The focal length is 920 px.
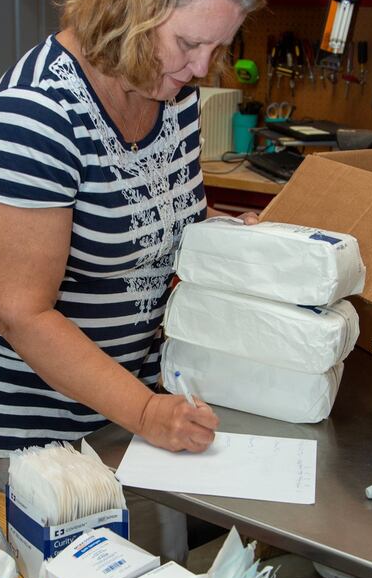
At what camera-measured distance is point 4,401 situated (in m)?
1.43

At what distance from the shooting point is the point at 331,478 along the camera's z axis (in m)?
1.27

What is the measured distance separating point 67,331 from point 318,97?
7.96ft

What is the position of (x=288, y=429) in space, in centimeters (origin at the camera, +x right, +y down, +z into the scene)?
(16, 22, 140)

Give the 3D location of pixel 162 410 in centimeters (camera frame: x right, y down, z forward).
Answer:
(-3, 17, 127)

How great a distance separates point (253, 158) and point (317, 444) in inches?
75.5

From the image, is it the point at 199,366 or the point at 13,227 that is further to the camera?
the point at 199,366

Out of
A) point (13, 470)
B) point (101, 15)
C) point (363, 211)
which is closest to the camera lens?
point (13, 470)

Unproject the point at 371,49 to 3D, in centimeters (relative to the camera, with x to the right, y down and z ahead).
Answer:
(64, -83, 329)

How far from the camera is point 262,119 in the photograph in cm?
357

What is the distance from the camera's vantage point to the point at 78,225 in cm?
133

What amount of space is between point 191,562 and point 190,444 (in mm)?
1201

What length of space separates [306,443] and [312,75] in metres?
2.35

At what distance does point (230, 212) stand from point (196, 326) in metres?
1.62

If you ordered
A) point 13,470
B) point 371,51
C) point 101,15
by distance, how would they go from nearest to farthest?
point 13,470
point 101,15
point 371,51

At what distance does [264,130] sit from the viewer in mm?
3336

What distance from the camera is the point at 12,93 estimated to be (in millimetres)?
1278

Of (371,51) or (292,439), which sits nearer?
(292,439)

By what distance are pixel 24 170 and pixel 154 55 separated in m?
0.24

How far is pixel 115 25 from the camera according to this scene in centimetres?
129

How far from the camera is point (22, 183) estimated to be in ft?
4.05

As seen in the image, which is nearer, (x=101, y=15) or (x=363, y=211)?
(x=101, y=15)

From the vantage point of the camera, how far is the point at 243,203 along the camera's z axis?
10.4ft
